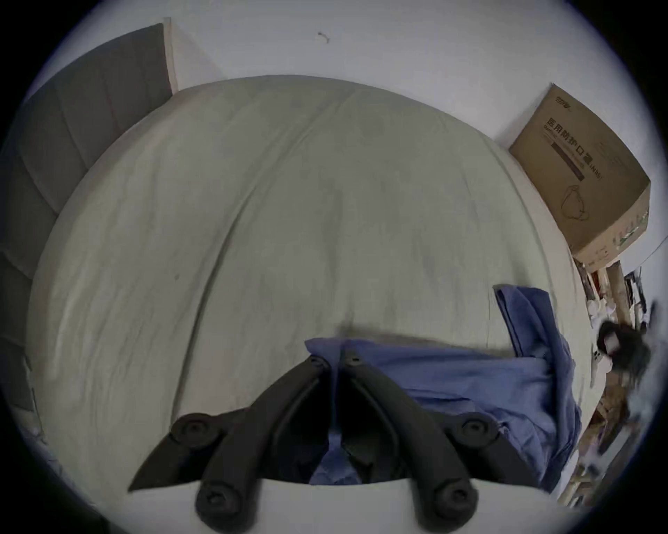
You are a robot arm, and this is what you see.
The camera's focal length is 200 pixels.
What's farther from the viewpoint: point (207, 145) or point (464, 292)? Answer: point (207, 145)
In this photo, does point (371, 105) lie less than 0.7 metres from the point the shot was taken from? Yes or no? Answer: yes
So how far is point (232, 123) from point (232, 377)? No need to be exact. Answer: 0.36 metres
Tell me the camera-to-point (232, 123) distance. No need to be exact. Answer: 0.25 metres
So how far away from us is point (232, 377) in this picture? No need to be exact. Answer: 0.11 metres
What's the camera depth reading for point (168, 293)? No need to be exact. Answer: 0.13 metres
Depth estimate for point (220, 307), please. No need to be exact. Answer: 0.13 metres
